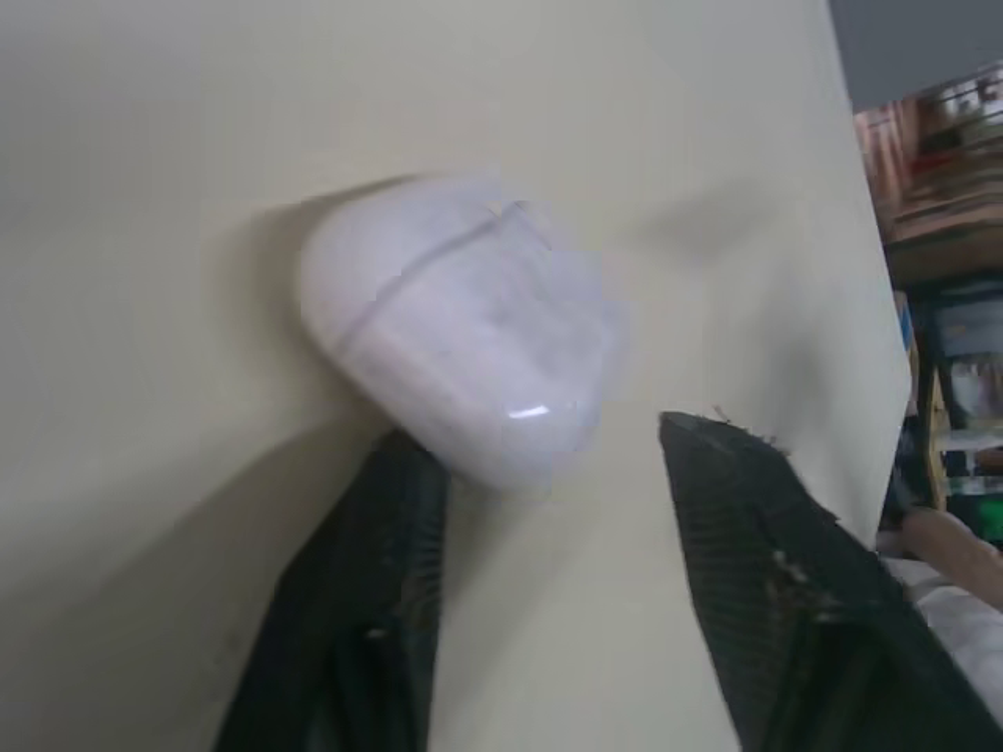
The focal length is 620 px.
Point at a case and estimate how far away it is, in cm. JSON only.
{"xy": [456, 368], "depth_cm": 7.6}
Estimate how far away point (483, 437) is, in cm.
7.6
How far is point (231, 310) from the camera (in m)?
0.074
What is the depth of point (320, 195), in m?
0.085
